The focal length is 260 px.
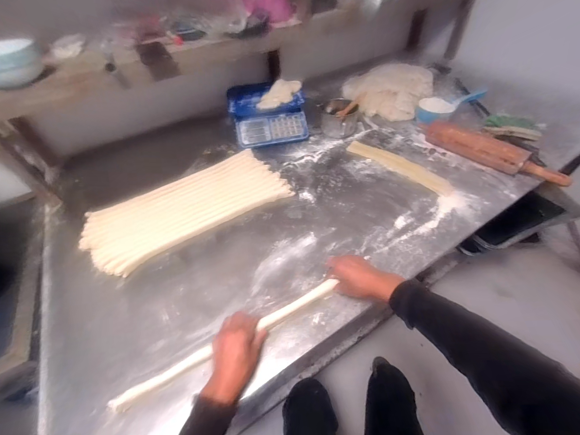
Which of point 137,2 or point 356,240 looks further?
point 137,2

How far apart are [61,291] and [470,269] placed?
74.17 inches

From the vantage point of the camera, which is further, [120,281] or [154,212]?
[154,212]

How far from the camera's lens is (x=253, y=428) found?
1.10 m

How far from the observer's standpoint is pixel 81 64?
734 millimetres

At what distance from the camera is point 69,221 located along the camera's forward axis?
79.7 centimetres

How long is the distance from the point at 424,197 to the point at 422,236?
0.530 feet

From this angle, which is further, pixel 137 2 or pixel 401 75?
pixel 401 75

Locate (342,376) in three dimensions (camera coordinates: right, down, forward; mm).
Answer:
(229, 702, 1141)

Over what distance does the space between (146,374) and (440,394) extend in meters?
1.19

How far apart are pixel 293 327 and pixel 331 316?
0.280 ft

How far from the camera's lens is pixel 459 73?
1525 mm

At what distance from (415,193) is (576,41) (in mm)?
868

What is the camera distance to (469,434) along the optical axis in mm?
1025

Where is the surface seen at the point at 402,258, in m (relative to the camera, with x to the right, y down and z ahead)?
(0.279, 0.101, 0.641)

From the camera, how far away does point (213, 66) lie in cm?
95.1

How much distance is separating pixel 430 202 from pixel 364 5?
0.84 metres

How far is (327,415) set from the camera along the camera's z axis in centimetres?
65.1

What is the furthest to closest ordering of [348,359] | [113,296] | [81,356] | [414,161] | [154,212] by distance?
[348,359] → [414,161] → [154,212] → [113,296] → [81,356]

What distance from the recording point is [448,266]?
102.8cm

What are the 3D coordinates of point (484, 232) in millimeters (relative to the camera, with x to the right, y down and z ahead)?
(622, 47, 829)

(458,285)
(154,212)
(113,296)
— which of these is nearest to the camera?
(113,296)

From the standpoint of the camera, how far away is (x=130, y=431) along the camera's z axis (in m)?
0.44
